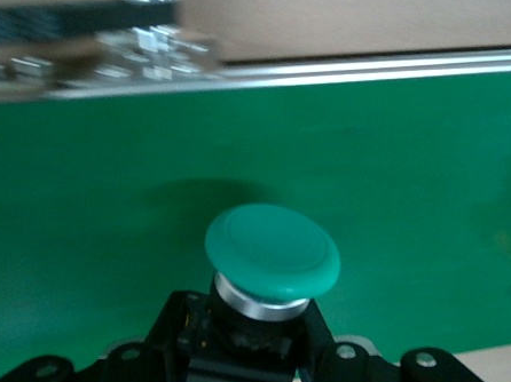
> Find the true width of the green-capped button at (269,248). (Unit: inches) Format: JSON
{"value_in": 1.5}
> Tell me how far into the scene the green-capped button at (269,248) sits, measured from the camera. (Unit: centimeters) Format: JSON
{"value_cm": 12.7}
